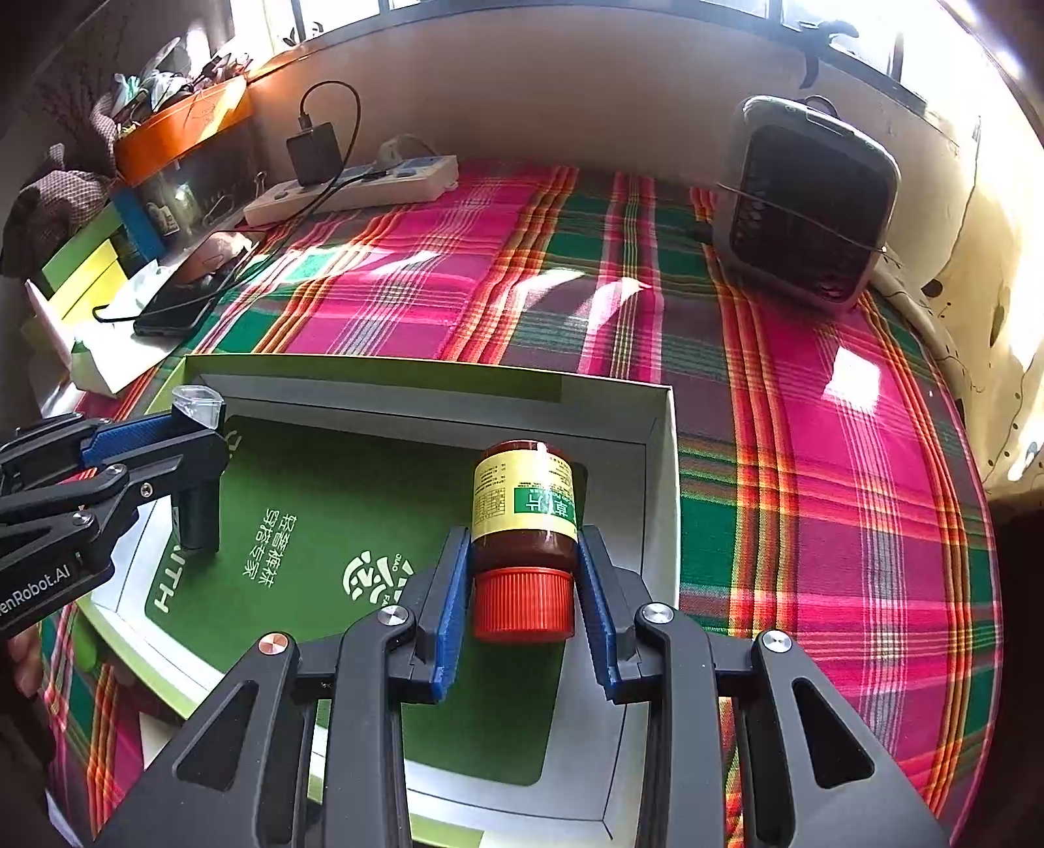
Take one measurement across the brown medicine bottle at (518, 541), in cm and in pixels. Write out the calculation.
Actual span: about 2.9 cm
Edges: (472, 541), (577, 541)
Span in pixels = 577 - 472 = 105 px
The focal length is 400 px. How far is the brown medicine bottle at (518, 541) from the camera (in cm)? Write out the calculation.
Distance from the camera = focal length * actual span / span in pixels = 400 * 2.9 / 105 = 11.0 cm
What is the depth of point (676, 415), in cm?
16.8
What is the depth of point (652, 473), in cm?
13.8
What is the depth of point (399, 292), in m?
0.226
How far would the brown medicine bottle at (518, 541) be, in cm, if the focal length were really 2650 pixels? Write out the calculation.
Distance from the camera = focal length * actual span / span in pixels = 2650 * 2.9 / 105 = 73.2 cm
